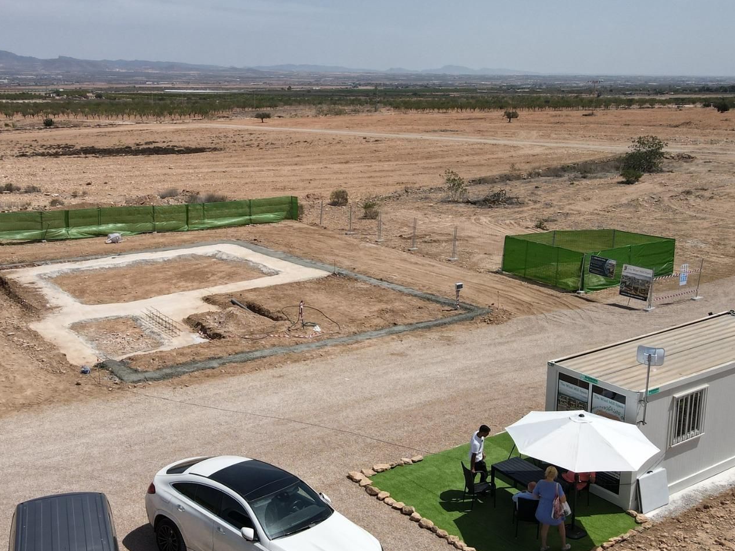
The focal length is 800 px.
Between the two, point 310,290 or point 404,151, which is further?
point 404,151

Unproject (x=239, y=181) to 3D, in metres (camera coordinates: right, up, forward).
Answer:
(-8.51, 6.23, 52.71)

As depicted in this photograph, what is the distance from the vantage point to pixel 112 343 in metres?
20.5

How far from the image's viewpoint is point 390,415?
16462 millimetres

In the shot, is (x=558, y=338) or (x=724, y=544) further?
(x=558, y=338)

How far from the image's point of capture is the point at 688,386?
13.4 meters

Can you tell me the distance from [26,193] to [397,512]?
125 feet

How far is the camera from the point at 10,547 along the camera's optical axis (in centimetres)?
899

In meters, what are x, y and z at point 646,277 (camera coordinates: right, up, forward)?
(8.48, -0.05, 24.95)

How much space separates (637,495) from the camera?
13.1m

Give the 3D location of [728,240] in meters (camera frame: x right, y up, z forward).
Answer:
(15.52, 1.53, 35.52)

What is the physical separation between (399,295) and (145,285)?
8.32 meters

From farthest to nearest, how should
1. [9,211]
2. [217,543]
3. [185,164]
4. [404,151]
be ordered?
[404,151], [185,164], [9,211], [217,543]

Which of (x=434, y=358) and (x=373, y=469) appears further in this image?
(x=434, y=358)

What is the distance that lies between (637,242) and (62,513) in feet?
83.1

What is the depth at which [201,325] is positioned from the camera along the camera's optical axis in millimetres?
21983

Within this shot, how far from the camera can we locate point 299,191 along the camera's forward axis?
49401mm

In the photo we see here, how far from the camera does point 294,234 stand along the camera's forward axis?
34.4 m

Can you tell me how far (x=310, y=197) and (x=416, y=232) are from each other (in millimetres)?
12119

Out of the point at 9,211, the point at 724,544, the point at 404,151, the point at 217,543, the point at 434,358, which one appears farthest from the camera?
the point at 404,151

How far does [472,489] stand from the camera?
12.9 meters

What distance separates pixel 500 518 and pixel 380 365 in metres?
7.09

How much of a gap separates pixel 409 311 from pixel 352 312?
1702 millimetres
